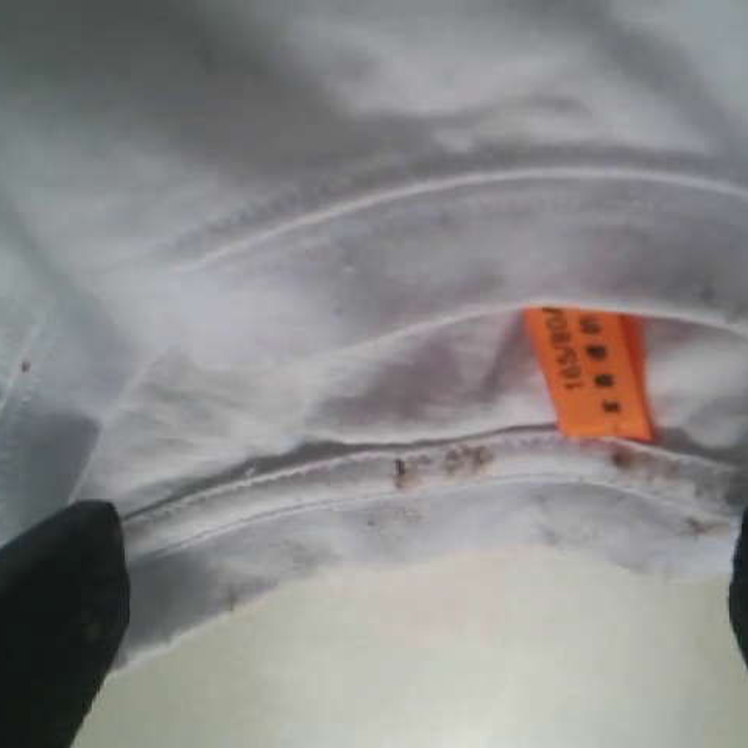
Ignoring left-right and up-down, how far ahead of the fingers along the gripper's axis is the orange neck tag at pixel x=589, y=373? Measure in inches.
0.3 in
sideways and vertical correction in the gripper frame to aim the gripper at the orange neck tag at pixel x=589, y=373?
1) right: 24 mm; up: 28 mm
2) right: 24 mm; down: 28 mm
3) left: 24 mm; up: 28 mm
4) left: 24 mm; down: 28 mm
1) right: 24 mm; up: 28 mm
